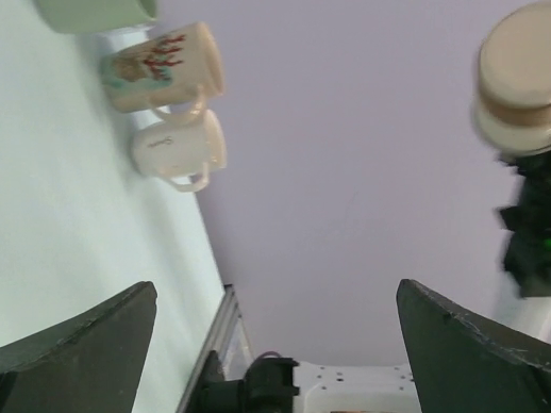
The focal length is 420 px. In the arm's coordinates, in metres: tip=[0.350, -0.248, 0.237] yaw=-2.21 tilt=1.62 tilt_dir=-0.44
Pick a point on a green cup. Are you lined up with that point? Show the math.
Green cup: at (97, 0)
Where the gripper would land, going straight down: left of the picture
Error right in the picture ~ -0.080 m (as if seen from straight overhead; perspective puts the point's pixel right of the landing spot)
Error up in the picture ~ 0.363 m
Picture right, in the arm's axes = (cos(yaw), sin(yaw)) = (cos(-2.21), sin(-2.21)) = (-0.597, -0.803)
Picture up, in the arm's axes = (-sin(yaw), cos(yaw)) = (0.803, -0.597)
Move = error right * picture right + error up * picture up = -0.080 * (-0.597, -0.803) + 0.363 * (0.803, -0.597) = (0.339, -0.152) m
New position = tip + move = (0.350, -0.248) + (0.339, -0.152) = (0.689, -0.400) m
Length of the move = sqrt(0.339**2 + (-0.152)**2) = 0.372 m
Lined up (within 0.02 m)? 0.372 >= 0.02, so no
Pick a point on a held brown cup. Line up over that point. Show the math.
Held brown cup: at (540, 76)
Where the gripper would land, going straight down: left of the picture
Error right in the picture ~ 0.025 m
Error up in the picture ~ 0.174 m
Picture right, in the arm's axes = (cos(yaw), sin(yaw)) = (cos(-2.21), sin(-2.21)) = (-0.597, -0.803)
Picture up, in the arm's axes = (-sin(yaw), cos(yaw)) = (0.803, -0.597)
Move = error right * picture right + error up * picture up = 0.025 * (-0.597, -0.803) + 0.174 * (0.803, -0.597) = (0.125, -0.124) m
New position = tip + move = (0.350, -0.248) + (0.125, -0.124) = (0.475, -0.372) m
Length of the move = sqrt(0.125**2 + (-0.124)**2) = 0.176 m
Lined up already (within 0.02 m)? 0.176 >= 0.02, so no
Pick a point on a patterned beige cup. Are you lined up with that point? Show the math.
Patterned beige cup: at (165, 66)
Where the gripper would land, going straight down: left of the picture
Error right in the picture ~ 0.008 m
Error up in the picture ~ 0.417 m
Picture right, in the arm's axes = (cos(yaw), sin(yaw)) = (cos(-2.21), sin(-2.21)) = (-0.597, -0.803)
Picture up, in the arm's axes = (-sin(yaw), cos(yaw)) = (0.803, -0.597)
Move = error right * picture right + error up * picture up = 0.008 * (-0.597, -0.803) + 0.417 * (0.803, -0.597) = (0.330, -0.255) m
New position = tip + move = (0.350, -0.248) + (0.330, -0.255) = (0.680, -0.503) m
Length of the move = sqrt(0.330**2 + (-0.255)**2) = 0.417 m
Lined up (within 0.02 m)? 0.417 >= 0.02, so no
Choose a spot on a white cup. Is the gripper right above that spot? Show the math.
White cup: at (181, 151)
Where the gripper would land, going straight down: left of the picture
Error right in the picture ~ 0.107 m
Error up in the picture ~ 0.391 m
Picture right, in the arm's axes = (cos(yaw), sin(yaw)) = (cos(-2.21), sin(-2.21)) = (-0.597, -0.803)
Picture up, in the arm's axes = (-sin(yaw), cos(yaw)) = (0.803, -0.597)
Move = error right * picture right + error up * picture up = 0.107 * (-0.597, -0.803) + 0.391 * (0.803, -0.597) = (0.250, -0.319) m
New position = tip + move = (0.350, -0.248) + (0.250, -0.319) = (0.600, -0.567) m
Length of the move = sqrt(0.250**2 + (-0.319)**2) = 0.405 m
Lined up (within 0.02 m)? 0.405 >= 0.02, so no
